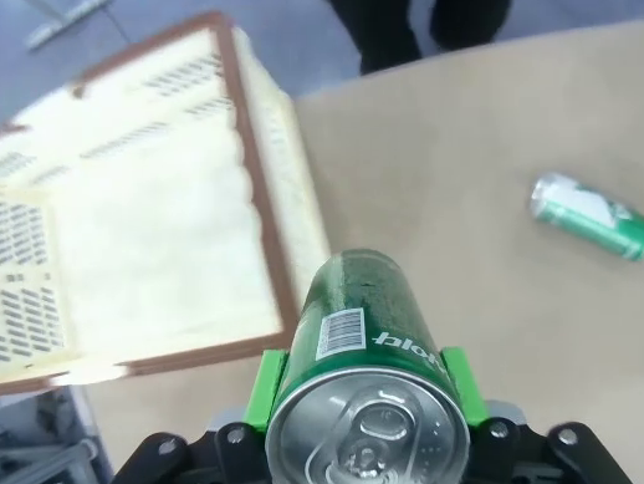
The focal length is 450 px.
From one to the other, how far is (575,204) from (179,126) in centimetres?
42.7

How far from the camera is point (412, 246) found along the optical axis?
470 millimetres

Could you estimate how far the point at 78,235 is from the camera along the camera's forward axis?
543 mm

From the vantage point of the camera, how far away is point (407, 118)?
1.560 ft

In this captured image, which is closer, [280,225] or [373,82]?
[280,225]

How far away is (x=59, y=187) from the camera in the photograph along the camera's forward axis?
21.44 inches

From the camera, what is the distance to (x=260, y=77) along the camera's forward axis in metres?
0.388

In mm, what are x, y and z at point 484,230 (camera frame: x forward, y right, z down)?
(457, 171, -12)

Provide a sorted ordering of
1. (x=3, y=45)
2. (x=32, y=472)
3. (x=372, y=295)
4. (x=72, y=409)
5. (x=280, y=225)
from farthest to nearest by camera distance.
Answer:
(x=3, y=45), (x=72, y=409), (x=32, y=472), (x=280, y=225), (x=372, y=295)

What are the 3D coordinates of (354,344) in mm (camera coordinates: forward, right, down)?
(111, 8, 26)

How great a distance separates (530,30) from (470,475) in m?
1.531

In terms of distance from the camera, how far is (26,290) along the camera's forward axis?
18.76 inches

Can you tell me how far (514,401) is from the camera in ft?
1.455

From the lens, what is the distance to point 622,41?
1.409 ft

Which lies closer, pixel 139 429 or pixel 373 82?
pixel 373 82

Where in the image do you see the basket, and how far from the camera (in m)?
(260, 197), 0.289 m

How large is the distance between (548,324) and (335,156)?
298 mm

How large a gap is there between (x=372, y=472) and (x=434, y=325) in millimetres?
376
